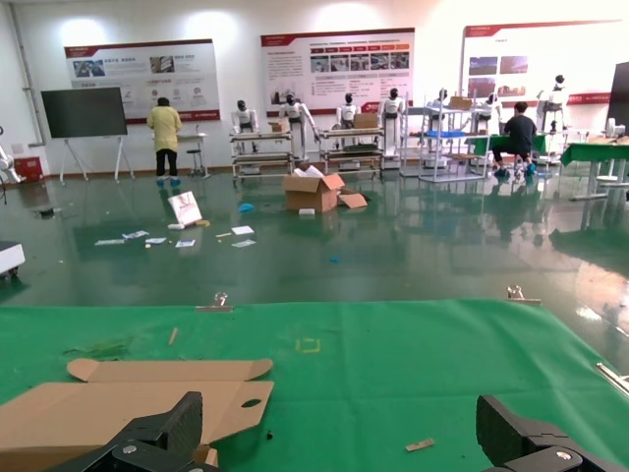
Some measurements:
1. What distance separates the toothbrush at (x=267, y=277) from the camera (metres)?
I don't see any toothbrush in this image.
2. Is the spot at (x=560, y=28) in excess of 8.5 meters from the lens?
no
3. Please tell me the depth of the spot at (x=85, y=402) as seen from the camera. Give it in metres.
The depth is 0.48 meters.
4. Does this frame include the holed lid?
yes
